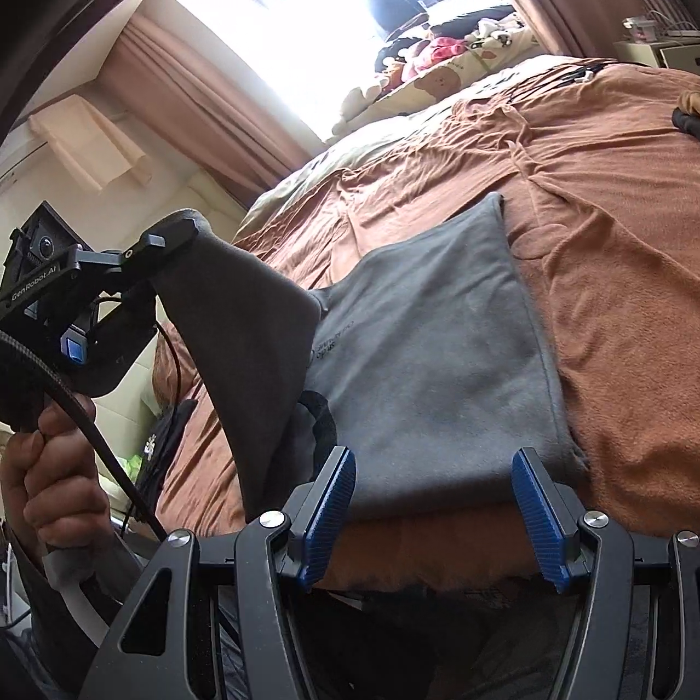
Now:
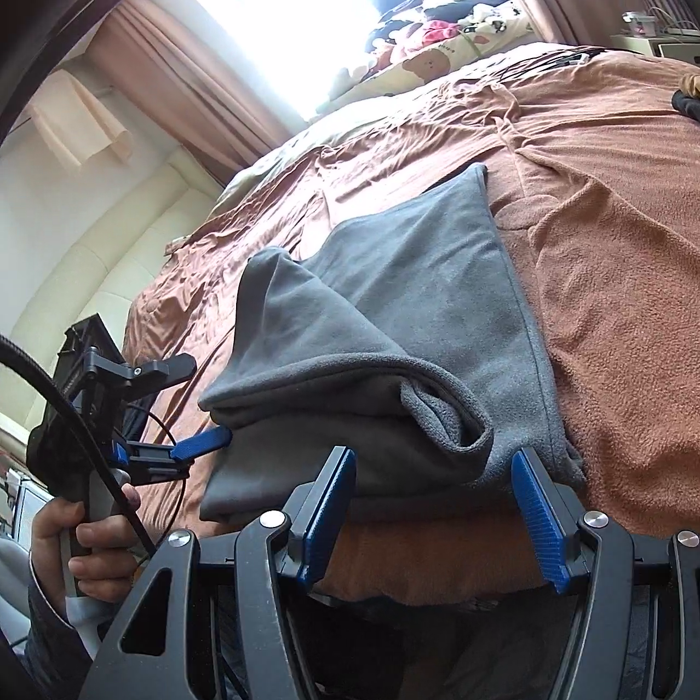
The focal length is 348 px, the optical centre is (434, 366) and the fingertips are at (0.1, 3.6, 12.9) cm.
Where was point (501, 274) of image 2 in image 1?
[519, 304]
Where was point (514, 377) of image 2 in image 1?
[530, 393]
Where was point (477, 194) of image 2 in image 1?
[496, 228]
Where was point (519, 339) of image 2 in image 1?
[534, 361]
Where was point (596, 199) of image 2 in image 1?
[601, 228]
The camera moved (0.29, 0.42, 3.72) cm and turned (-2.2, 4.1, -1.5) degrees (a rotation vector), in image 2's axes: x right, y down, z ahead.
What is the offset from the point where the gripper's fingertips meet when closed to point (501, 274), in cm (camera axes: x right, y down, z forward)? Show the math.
Same point in image 1: (519, 304)
Lens distortion: small
With the camera's turn undone = (519, 304) rotated by (2.2, -4.1, 1.5) degrees = (495, 293)
Disparity in y = 293 - 274 = 19 px
Pixels from centre = 293 - 366 = -73 px
Depth = (focal length * move down - pixels from centre * move ahead) / disparity = (348 * 0.42 - (-73) * 3.72) / 19 = (146.16 - (-271.56)) / 19 = 417.72 / 19 = 22.0 cm
Right of the camera ≈ 4.4 cm
Down from the camera ≈ -6.1 cm
From the fingertips = (right, down, depth) - fingertips = (4.4, -6.1, 22.0) - (0.1, 3.6, 12.9) = (4.3, -9.7, 9.1) cm
Is that point where the fingertips would close? no
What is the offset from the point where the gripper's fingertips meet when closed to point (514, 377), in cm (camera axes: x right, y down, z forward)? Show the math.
Same point in image 1: (530, 393)
Lens distortion: too large to triangulate
Depth by eye ≈ 16.9 cm
Right of the camera = (x - centre x) * depth / focal length = (514 - 434) * 16.9 / 348 = 3.9 cm
Down from the camera = (y - centre y) * depth / focal length = (377 - 366) * 16.9 / 348 = 0.5 cm
From the fingertips = (right, down, depth) - fingertips = (3.9, 0.5, 16.9) - (0.1, 3.6, 12.9) = (3.8, -3.1, 4.0) cm
Is that point where the fingertips would close? no
